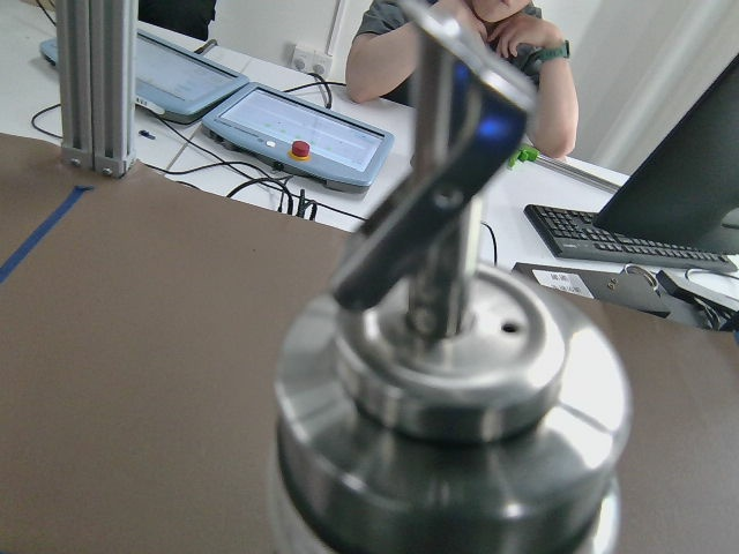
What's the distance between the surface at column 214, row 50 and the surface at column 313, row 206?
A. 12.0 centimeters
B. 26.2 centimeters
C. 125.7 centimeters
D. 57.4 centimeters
D
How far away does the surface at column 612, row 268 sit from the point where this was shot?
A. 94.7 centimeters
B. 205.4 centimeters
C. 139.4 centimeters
A
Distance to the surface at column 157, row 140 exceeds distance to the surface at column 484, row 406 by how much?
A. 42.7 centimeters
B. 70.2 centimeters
B
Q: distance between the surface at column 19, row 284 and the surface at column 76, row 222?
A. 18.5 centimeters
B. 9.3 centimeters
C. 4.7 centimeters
B
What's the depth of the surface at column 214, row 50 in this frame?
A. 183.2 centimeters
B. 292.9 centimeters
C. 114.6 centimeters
C
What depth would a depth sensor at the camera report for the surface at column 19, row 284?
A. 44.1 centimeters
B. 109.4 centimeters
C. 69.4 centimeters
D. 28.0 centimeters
A
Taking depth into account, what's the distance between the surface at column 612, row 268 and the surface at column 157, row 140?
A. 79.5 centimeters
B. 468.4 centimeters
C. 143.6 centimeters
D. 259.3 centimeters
A
